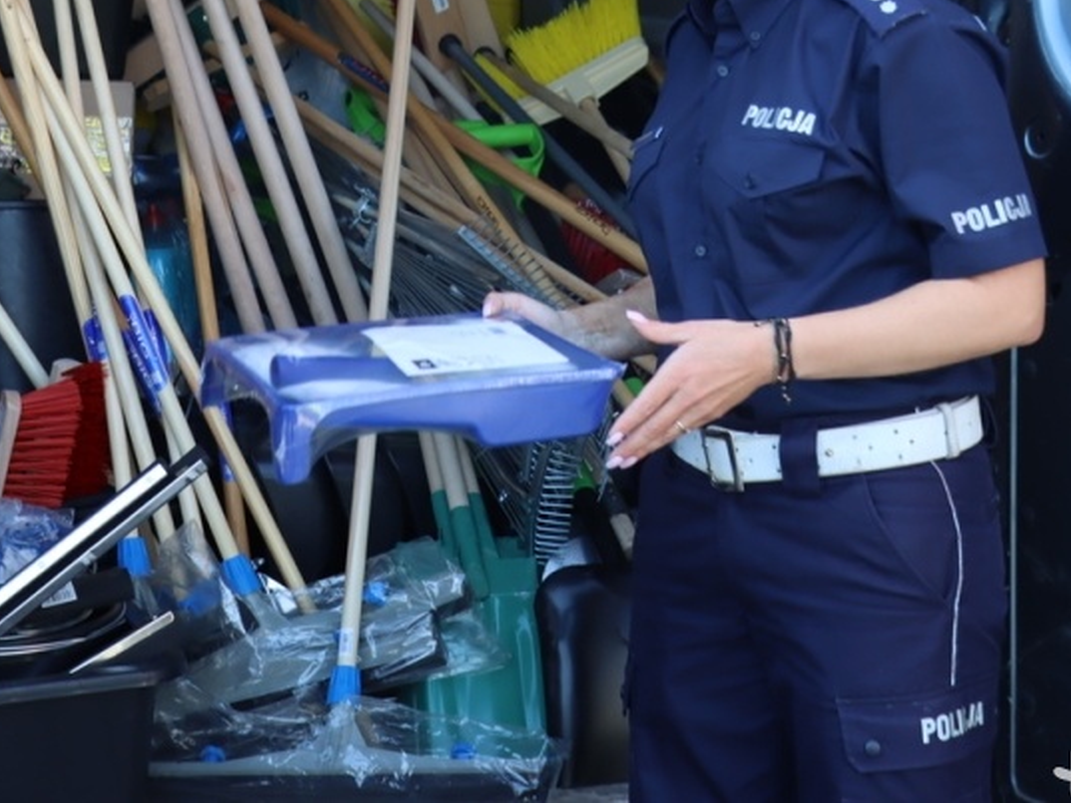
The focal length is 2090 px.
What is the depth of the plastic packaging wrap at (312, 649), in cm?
303.7
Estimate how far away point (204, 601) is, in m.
3.100
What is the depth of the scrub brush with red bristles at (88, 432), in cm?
333.3
